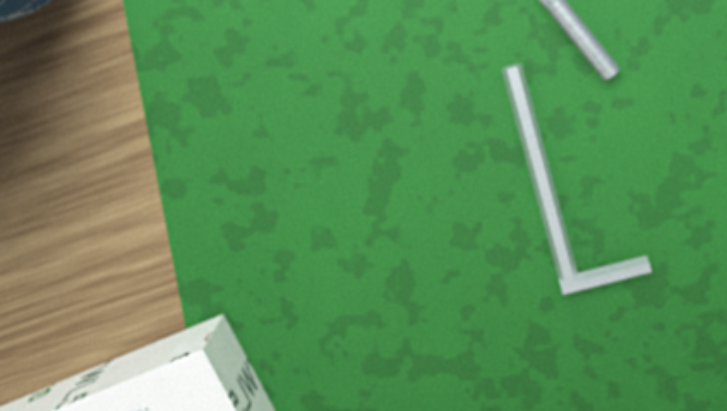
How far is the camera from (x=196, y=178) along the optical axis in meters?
0.28

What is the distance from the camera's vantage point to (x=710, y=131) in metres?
0.26

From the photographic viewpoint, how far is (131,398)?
0.27 meters

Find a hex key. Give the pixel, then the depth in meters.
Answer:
(551, 201), 0.261 meters

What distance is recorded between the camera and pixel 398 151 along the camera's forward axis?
267mm

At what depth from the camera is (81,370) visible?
0.979 ft

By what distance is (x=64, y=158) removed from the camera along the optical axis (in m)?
0.28
